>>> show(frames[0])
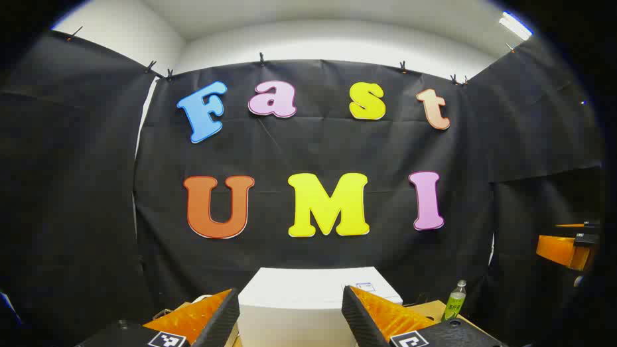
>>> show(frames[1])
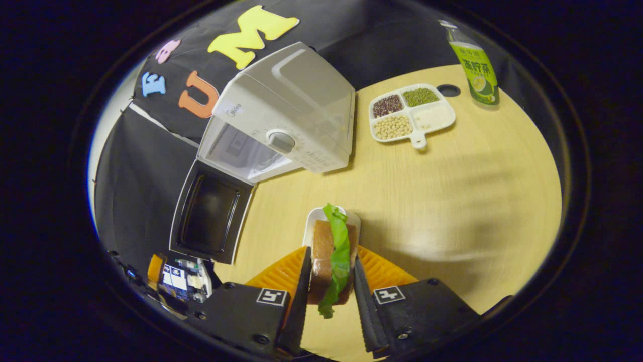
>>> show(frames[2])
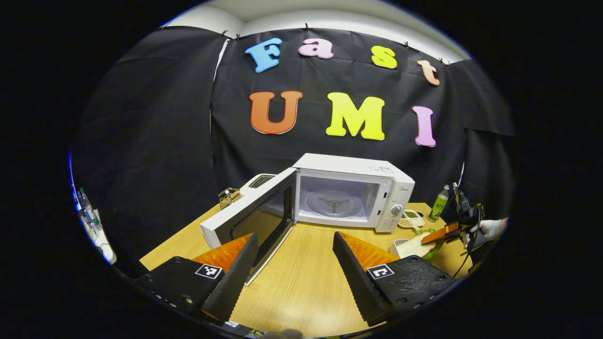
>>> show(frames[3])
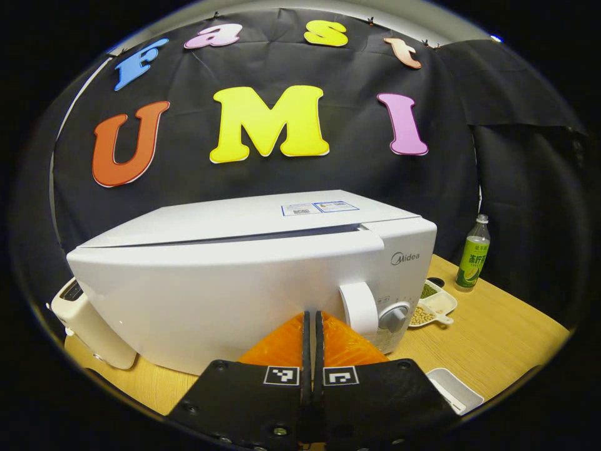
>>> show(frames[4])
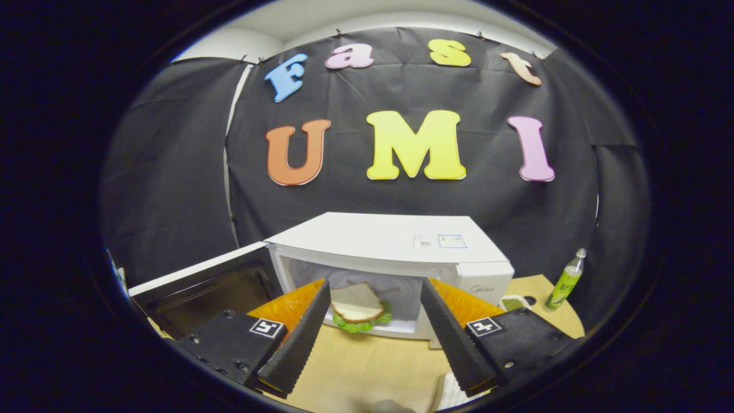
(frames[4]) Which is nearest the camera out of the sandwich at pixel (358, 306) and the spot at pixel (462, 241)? the spot at pixel (462, 241)
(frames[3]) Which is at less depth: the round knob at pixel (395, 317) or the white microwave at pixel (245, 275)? the white microwave
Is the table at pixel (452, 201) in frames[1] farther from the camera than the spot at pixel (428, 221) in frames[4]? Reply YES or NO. NO
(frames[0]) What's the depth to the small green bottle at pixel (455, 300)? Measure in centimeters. about 43.8 centimetres
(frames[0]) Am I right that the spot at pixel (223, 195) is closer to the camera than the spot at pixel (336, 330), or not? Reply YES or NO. NO
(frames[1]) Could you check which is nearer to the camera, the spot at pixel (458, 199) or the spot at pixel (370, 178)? the spot at pixel (458, 199)
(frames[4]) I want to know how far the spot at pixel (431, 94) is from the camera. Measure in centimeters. about 56.9 centimetres
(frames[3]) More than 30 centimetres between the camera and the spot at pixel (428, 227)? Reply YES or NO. NO
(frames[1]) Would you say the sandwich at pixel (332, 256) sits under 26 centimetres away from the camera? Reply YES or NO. YES
